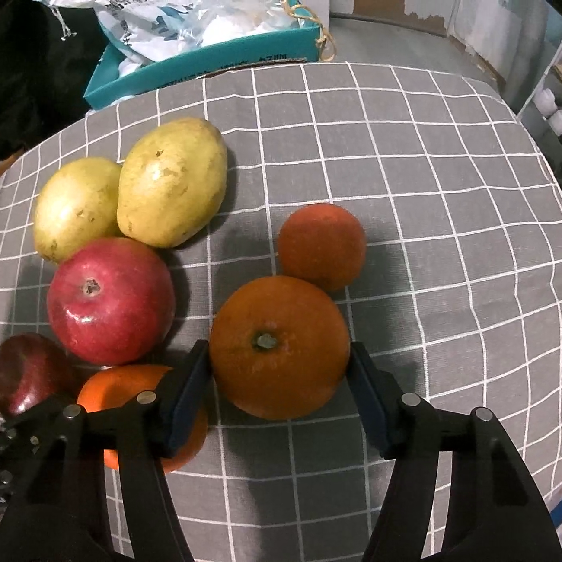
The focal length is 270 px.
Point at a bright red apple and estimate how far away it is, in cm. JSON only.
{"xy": [110, 301], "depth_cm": 10.0}
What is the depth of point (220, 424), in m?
0.132
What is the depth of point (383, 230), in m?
0.154
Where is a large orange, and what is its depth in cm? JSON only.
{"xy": [279, 346], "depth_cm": 9.1}
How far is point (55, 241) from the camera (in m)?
0.113
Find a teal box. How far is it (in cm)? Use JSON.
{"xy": [203, 56], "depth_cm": 24.7}
